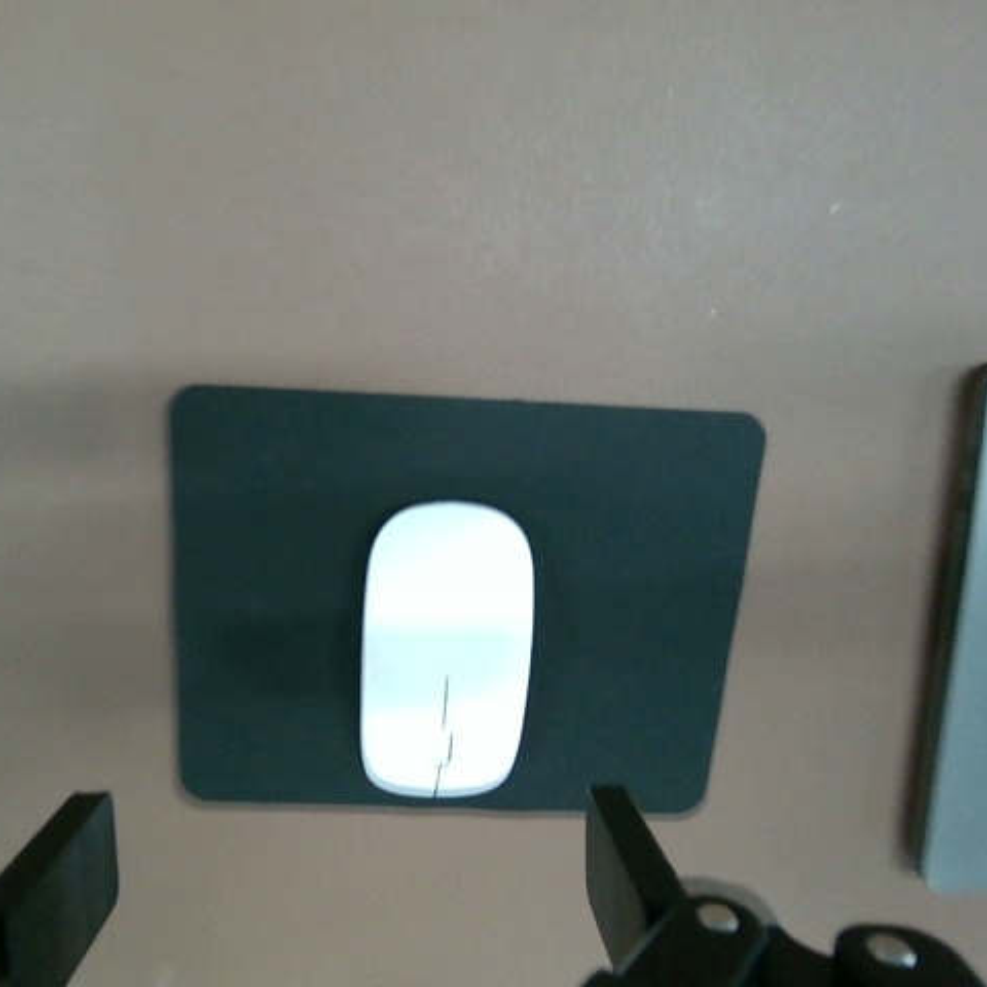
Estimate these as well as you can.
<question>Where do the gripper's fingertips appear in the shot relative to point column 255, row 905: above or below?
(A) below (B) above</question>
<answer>B</answer>
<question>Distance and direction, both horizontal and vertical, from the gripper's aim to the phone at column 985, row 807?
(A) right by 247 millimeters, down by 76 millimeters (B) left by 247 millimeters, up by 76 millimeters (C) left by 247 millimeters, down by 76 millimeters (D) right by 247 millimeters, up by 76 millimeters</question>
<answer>A</answer>
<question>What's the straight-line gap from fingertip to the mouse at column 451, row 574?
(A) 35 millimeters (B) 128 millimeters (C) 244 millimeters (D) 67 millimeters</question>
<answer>B</answer>
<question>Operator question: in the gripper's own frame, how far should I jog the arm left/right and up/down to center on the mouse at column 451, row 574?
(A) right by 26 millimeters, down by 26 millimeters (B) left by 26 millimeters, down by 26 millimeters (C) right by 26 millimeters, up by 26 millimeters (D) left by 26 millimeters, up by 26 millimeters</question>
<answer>C</answer>
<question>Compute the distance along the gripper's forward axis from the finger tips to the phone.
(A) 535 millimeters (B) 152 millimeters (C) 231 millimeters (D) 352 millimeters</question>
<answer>B</answer>
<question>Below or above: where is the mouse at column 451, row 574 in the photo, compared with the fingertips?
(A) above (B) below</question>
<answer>A</answer>
